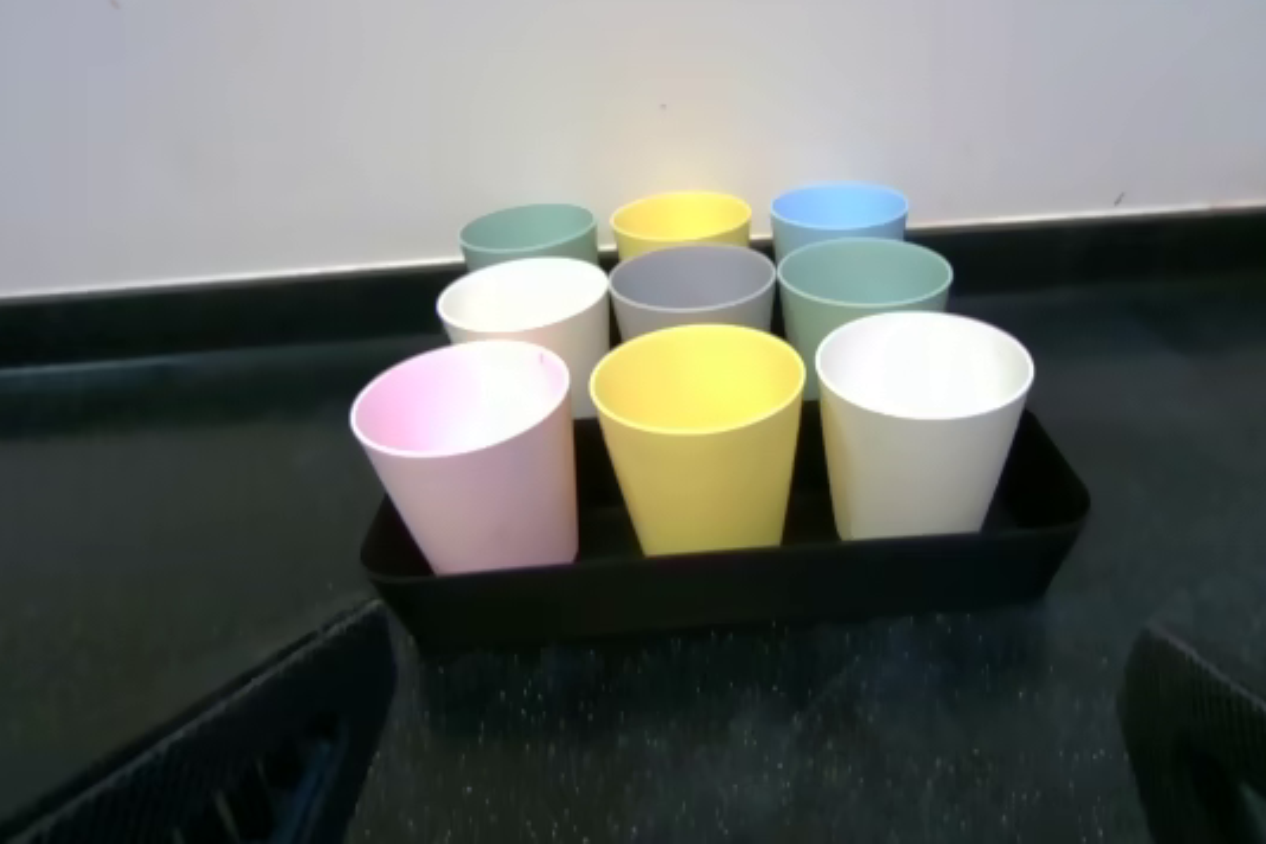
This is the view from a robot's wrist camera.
Can the hand, opened 5 centimeters, get around the pink cup? -> No.
How far does the camera sit from the pink cup? -> The picture puts the pink cup at a depth of 23.7 centimeters.
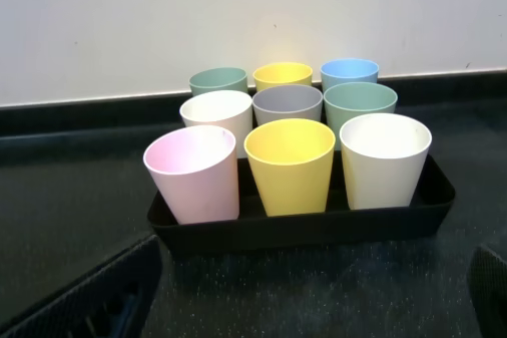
How far does the camera sit from the pink cup? -> The picture puts the pink cup at a depth of 23.6 centimeters.
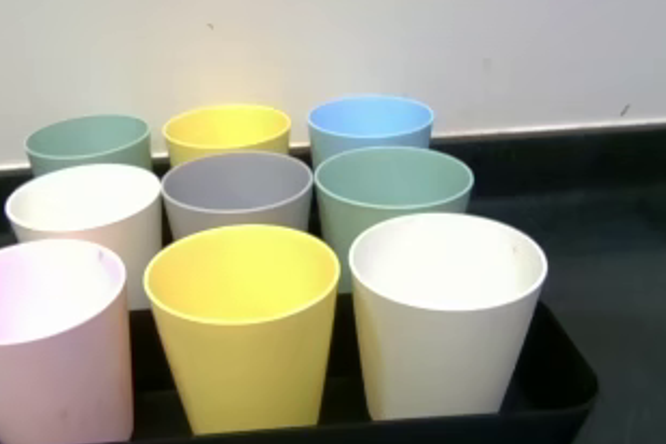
How far does the camera sit from the pink cup at pixel (33, 341)? -> The picture puts the pink cup at pixel (33, 341) at a depth of 23.7 centimeters.
